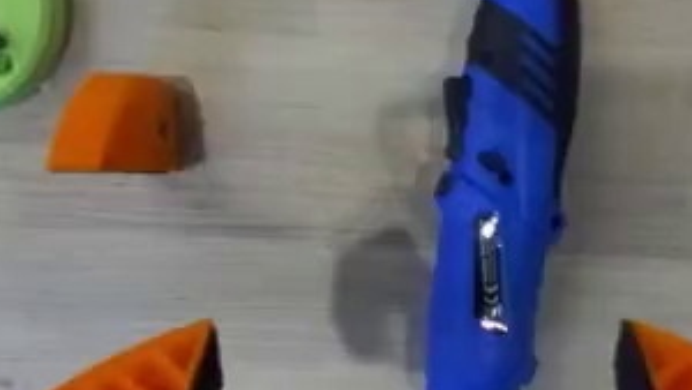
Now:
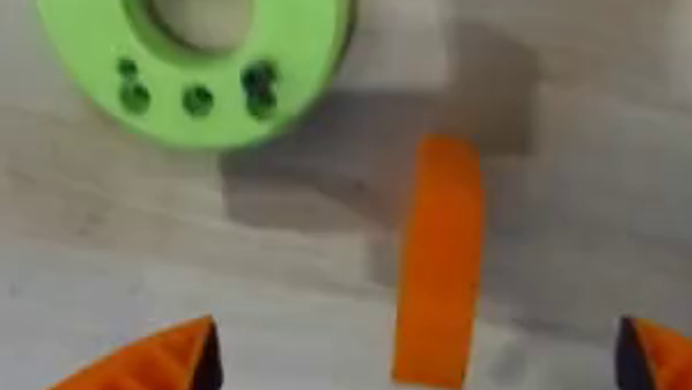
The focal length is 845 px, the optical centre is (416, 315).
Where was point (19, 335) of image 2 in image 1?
out of view
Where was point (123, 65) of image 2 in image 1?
out of view
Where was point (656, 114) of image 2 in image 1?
[298, 39]
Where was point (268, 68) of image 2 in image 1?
out of view
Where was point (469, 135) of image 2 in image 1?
[170, 79]
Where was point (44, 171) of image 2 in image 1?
out of view
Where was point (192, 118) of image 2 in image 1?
out of view
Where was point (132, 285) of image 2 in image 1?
out of view
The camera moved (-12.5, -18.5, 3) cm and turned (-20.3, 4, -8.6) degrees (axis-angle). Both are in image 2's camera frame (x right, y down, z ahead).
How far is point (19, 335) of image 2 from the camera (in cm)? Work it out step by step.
Match in image 1: out of view, so can't triangulate
Depth by eye ≈ 31.8 cm
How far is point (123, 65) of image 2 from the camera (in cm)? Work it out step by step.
Match in image 1: out of view, so can't triangulate
Depth by eye ≈ 24.9 cm
